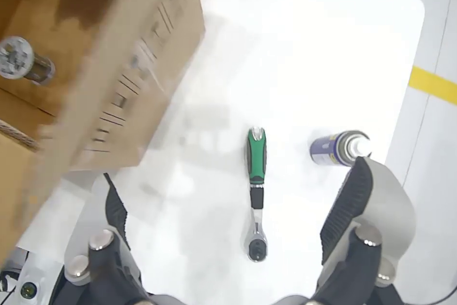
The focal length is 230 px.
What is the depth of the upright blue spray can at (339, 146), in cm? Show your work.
Physical span ≈ 4.1 cm
Edge pixels: (336, 134), (344, 166)
Span in pixels = √((344 − 336)² + (166 − 134)²) = 33 px
Depth = focal length × physical span ÷ span in pixels = 230 × 4.1 ÷ 33 = 28.6 cm
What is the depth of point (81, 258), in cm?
7.8
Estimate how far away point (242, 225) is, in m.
0.362
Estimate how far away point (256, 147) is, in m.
0.340
